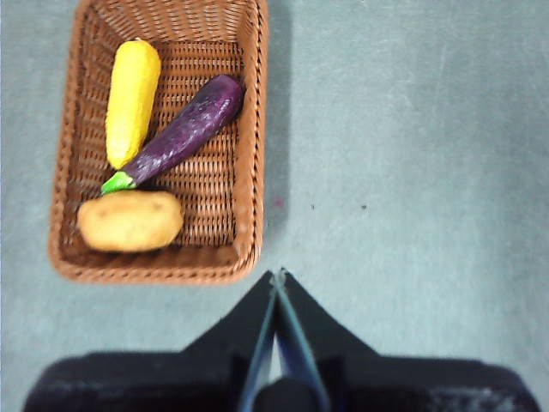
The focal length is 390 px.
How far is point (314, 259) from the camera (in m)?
0.396
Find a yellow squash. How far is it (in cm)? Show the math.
Position in the image: (133, 102)
Edges: (116, 169), (142, 41)
Span in pixels = √((142 − 116)² + (169 − 41)²) = 131 px
True span ≈ 13.0 cm
Depth = focal length × true span ÷ span in pixels = 390 × 13.0 ÷ 131 = 38.7 cm
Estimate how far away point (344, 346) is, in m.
0.082
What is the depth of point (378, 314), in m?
0.386
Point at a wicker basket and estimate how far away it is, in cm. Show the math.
Position in the image: (244, 129)
Edges: (59, 138), (263, 143)
Span in pixels = √((263 − 59)² + (143 − 138)²) = 204 px
True span ≈ 18.8 cm
Depth = focal length × true span ÷ span in pixels = 390 × 18.8 ÷ 204 = 35.9 cm
